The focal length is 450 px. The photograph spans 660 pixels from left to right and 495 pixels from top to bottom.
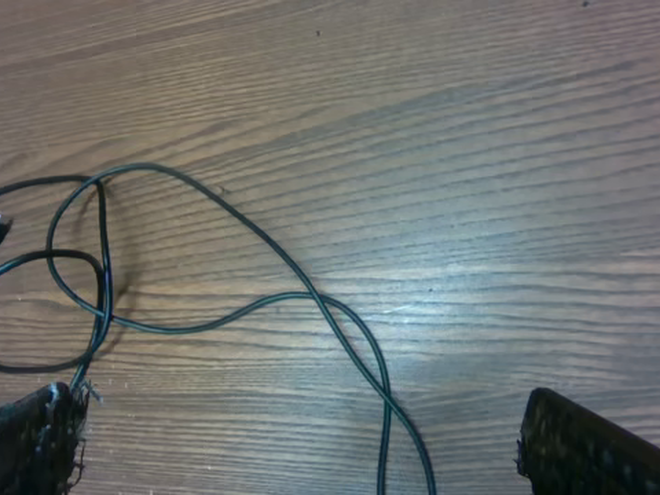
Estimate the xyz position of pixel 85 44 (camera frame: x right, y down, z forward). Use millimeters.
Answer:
(-212, -176, 373)

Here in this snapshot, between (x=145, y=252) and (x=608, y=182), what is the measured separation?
303 millimetres

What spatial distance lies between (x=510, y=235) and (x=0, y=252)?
0.377m

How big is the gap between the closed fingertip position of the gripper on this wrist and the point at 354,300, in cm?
18.6

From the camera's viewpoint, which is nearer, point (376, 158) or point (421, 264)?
point (421, 264)

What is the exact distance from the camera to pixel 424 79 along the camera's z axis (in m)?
0.304

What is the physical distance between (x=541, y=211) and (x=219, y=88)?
0.790ft

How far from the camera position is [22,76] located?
1.246 ft

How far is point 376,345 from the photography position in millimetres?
270

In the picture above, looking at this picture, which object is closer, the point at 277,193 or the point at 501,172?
the point at 501,172

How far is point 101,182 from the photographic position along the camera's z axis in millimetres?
337

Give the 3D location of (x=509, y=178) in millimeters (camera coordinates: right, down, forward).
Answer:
(110, -43, 278)

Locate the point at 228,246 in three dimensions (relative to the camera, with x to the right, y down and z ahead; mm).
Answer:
(-70, 0, 304)

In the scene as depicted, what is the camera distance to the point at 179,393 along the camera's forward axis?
287 mm

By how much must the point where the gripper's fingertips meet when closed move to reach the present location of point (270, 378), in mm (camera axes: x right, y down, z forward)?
(-33, 48, 183)

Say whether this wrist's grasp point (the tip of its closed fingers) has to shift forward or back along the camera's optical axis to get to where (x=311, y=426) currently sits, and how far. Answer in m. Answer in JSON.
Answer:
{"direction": "forward", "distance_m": 0.173}

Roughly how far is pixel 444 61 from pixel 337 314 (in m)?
0.185

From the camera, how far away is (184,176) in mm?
323

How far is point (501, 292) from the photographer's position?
264 millimetres

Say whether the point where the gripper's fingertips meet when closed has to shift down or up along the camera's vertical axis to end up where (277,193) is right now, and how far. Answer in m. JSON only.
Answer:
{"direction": "up", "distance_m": 0.072}

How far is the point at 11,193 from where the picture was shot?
0.353 m

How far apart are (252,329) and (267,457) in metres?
0.077

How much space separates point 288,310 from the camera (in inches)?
11.26

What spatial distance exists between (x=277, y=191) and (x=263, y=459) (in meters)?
0.171

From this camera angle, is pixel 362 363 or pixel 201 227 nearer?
pixel 362 363
